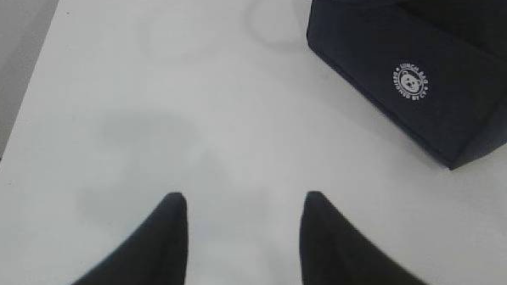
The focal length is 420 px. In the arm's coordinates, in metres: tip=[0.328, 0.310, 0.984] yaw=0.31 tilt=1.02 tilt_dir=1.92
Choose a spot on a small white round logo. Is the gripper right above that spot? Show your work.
Small white round logo: pixel (413, 82)
Spot straight below the gripper: below the image
Gap right in the image: about 0.136 m
Gap up in the image: about 0.192 m
Image right, in the arm's axes = (cos(yaw), sin(yaw)) = (cos(0.31), sin(0.31)) = (0.952, 0.305)
Image up, in the arm's axes = (-sin(yaw), cos(yaw)) = (-0.305, 0.952)
Move = gap right * image right + gap up * image up = 0.136 * (0.952, 0.305) + 0.192 * (-0.305, 0.952) = (0.071, 0.224) m
New position = tip + move = (0.328, 0.310) + (0.071, 0.224) = (0.399, 0.534) m
Length of the move = sqrt(0.071^2 + 0.224^2) = 0.235 m
Lined up (within 0.02 m)? 0.235 >= 0.02, so no
